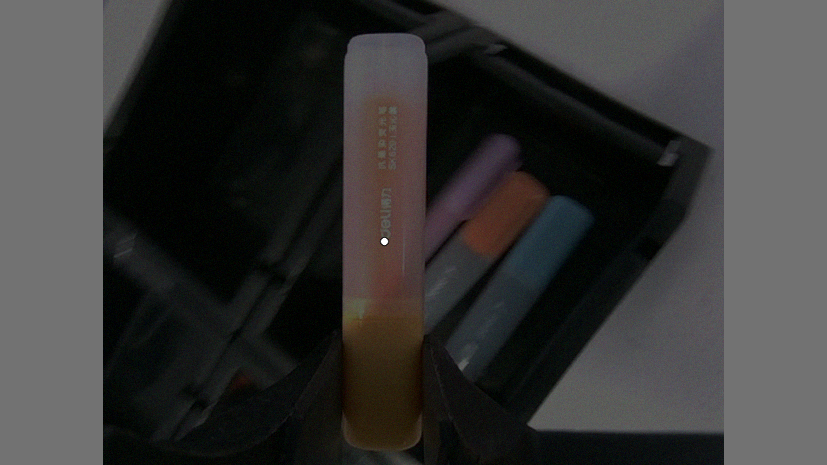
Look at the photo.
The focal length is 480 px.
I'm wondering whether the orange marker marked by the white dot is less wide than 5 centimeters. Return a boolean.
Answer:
true
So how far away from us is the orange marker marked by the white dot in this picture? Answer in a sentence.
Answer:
From the viewpoint of this photo, the orange marker marked by the white dot is 13.6 centimeters away.
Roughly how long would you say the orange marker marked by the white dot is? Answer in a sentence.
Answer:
The length of the orange marker marked by the white dot is about 11.9 centimeters.
